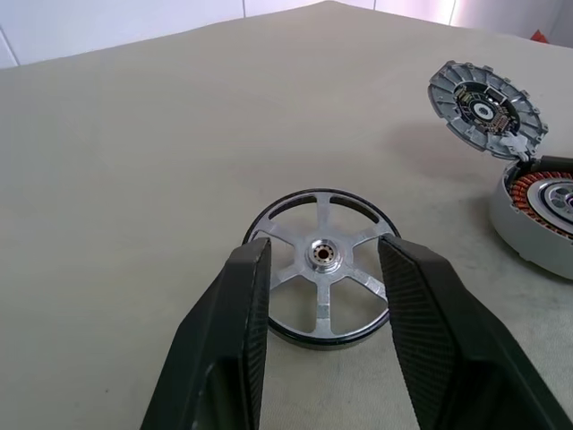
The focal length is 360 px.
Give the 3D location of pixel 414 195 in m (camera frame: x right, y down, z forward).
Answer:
(0.091, -0.015, 0.254)

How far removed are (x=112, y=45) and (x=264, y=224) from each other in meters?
0.539

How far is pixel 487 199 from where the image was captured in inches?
9.89

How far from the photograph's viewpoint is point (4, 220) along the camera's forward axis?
0.236 meters

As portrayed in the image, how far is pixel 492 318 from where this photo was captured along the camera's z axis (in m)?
0.066

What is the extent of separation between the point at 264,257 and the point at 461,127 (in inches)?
7.88

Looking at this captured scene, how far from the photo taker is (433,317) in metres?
0.068

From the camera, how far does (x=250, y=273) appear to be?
3.01 inches

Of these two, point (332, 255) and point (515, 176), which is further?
point (515, 176)

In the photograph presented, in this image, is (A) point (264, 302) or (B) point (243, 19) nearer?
(A) point (264, 302)

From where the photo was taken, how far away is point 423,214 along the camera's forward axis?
0.784 feet

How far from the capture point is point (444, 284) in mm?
71

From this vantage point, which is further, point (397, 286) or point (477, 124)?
point (477, 124)

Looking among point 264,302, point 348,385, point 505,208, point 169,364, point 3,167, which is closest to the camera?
point 169,364

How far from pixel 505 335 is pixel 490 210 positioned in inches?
7.45

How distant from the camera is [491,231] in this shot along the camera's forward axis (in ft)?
0.744

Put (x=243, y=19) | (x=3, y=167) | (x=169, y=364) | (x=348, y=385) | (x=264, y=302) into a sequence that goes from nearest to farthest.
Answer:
(x=169, y=364) → (x=264, y=302) → (x=348, y=385) → (x=3, y=167) → (x=243, y=19)

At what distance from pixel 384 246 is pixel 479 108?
210mm

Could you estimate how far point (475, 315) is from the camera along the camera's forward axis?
6.6cm

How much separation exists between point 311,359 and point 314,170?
0.502ft

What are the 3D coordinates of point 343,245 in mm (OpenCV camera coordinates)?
(27, 14, 173)

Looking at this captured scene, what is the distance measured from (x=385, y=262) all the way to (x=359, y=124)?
10.02 inches

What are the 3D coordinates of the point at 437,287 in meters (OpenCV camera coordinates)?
(0.030, 0.014, 0.071)
